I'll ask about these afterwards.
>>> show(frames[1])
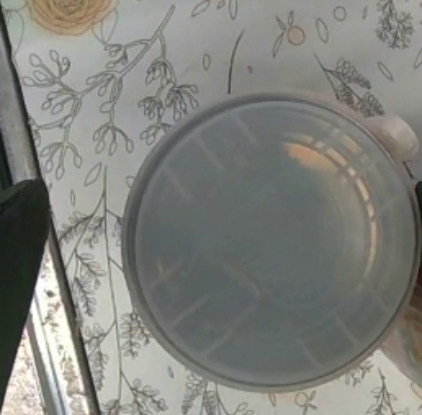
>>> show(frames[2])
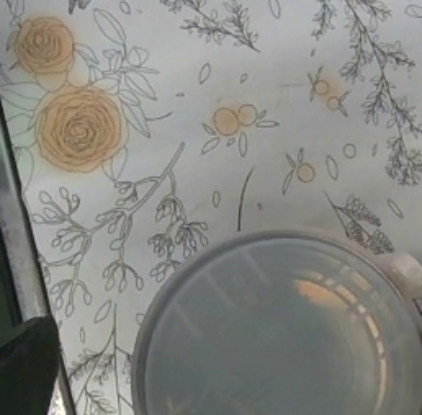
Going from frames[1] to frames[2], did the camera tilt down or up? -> up
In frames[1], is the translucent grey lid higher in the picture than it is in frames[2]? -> yes
